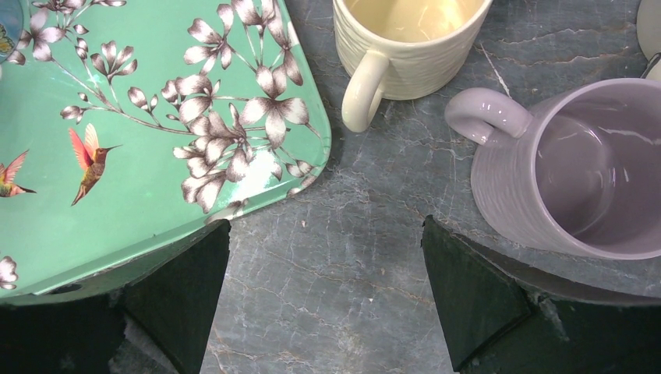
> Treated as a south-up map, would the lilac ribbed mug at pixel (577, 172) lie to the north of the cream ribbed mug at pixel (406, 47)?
yes
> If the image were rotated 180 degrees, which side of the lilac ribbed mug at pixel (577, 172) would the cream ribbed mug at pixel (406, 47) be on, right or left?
right
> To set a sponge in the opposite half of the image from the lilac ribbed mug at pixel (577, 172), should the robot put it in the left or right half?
left
